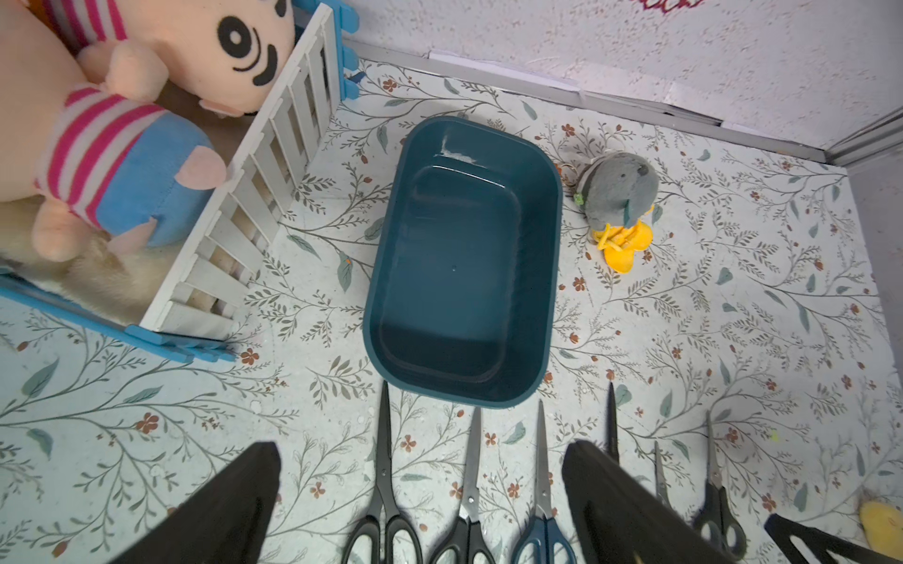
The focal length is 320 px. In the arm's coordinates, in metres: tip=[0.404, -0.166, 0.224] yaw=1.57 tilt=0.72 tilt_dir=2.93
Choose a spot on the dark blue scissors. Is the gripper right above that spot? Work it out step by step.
Dark blue scissors: at (543, 535)
Going straight down, the gripper lands at: (393, 390)
Error right in the image ≈ 0.146 m
Error up in the image ≈ -0.125 m
Image right, in the arm's axes = (cos(yaw), sin(yaw)) = (cos(1.57), sin(1.57)) = (0.001, 1.000)
Image up, in the arm's axes = (-sin(yaw), cos(yaw)) = (-1.000, 0.001)
Move = error right * image right + error up * image up = 0.146 * (0.001, 1.000) + (-0.125) * (-1.000, 0.001) = (0.125, 0.146) m
Goal = tip + move = (0.404, -0.166) + (0.125, 0.146) = (0.529, -0.020) m
Length of the move = sqrt(0.125^2 + 0.146^2) = 0.192 m
Lined up (within 0.02 m)? 0.192 >= 0.02, so no
